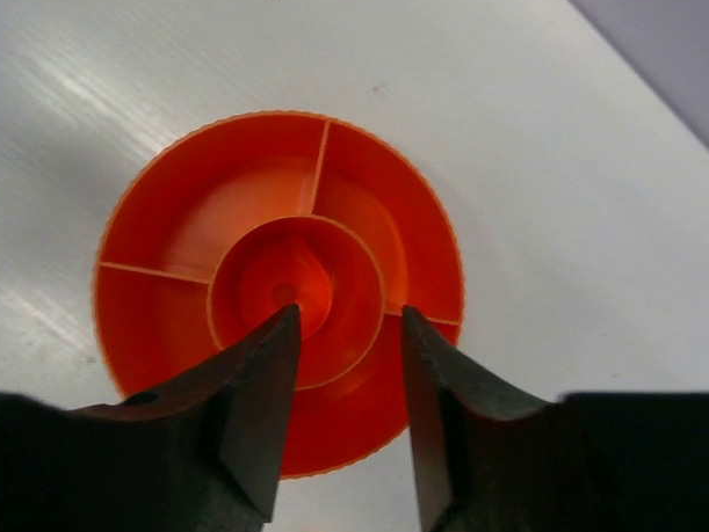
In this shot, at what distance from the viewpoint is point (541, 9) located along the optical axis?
12.10 inches

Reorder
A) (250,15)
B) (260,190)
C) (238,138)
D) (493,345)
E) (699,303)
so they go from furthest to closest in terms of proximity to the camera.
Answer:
(699,303)
(493,345)
(250,15)
(260,190)
(238,138)

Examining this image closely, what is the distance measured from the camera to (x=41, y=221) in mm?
248

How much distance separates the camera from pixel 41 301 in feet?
0.817

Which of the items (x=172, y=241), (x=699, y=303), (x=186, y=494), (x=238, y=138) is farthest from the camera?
(x=699, y=303)

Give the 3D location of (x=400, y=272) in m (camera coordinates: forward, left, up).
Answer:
(0.253, -0.026, -0.004)

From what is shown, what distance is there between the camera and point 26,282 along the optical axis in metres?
0.247

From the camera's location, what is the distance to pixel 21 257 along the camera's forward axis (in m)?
0.246

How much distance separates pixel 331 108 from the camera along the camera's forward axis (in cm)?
27.9

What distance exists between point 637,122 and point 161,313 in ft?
1.124

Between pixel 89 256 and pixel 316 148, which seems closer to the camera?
pixel 316 148

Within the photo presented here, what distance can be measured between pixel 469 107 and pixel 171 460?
0.292 m

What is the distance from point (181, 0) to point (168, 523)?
0.928 ft

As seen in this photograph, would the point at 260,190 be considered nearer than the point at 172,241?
No

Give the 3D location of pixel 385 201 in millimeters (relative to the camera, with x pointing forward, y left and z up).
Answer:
(238, -16, 34)

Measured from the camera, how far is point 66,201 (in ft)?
0.821

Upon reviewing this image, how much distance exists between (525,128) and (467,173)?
0.054m

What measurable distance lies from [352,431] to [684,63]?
12.65 inches

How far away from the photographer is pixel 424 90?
291 mm

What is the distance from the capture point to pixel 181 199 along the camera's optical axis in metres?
0.206

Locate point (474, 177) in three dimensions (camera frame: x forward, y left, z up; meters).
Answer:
(0.300, -0.079, 0.059)

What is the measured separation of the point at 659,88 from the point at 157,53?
34.5 cm

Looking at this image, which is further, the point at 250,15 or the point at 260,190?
the point at 250,15
